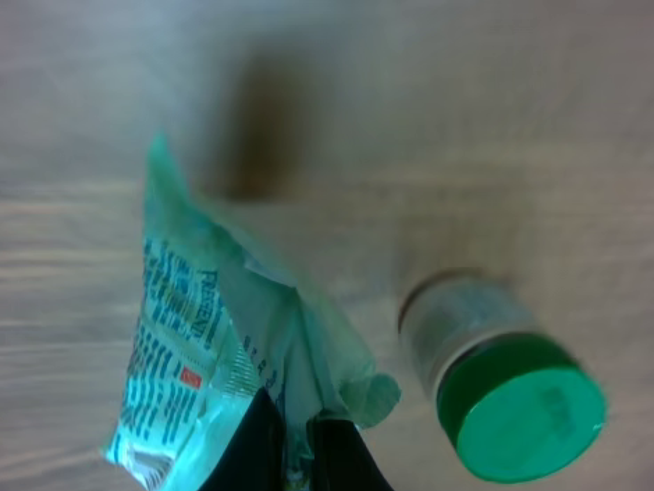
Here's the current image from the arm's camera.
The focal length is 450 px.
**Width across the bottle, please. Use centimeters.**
5.9 cm.

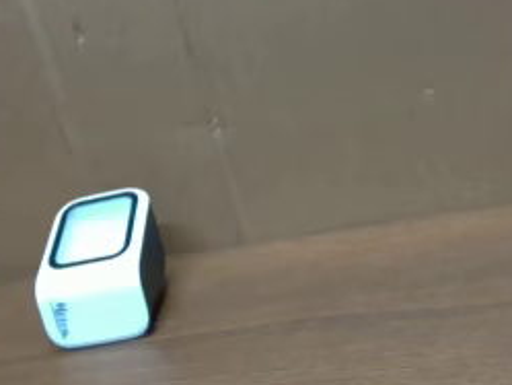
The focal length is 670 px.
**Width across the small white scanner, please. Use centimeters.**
10.1 cm.

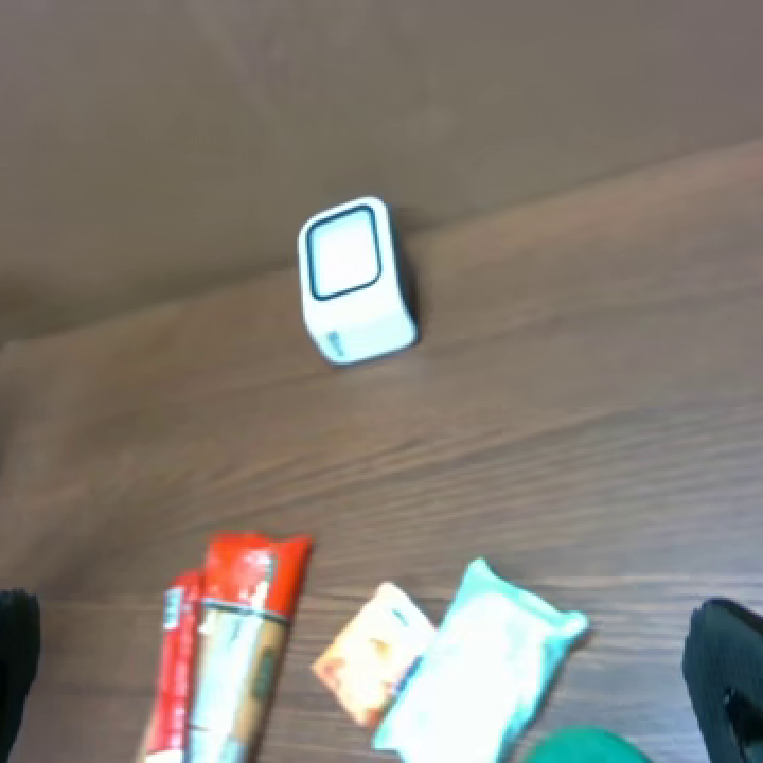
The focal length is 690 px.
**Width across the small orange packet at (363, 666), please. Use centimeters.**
5.1 cm.

